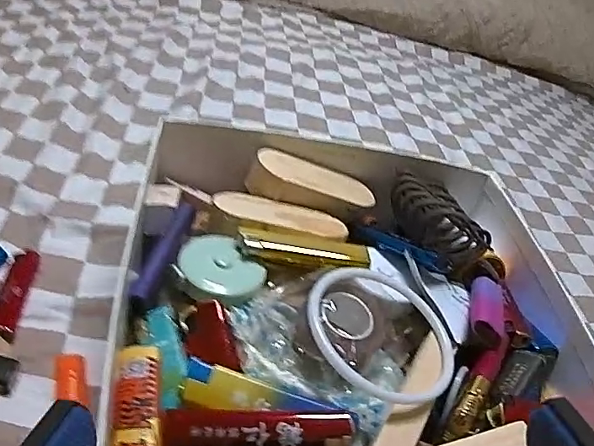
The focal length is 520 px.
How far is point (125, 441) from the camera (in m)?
0.192
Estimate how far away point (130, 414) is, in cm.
20.3
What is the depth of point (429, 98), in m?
0.788
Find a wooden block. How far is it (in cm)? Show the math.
Pixel: (286, 178)
Edges: (251, 167), (373, 205)
Span in the image = sqrt((373 - 251)^2 + (205 - 167)^2) = 128 px
Physical span: about 8.9 cm
Distance = focal length * physical span / span in the image = 520 * 8.9 / 128 = 36.2 cm
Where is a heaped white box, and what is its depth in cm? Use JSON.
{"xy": [201, 155], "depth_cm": 35.9}
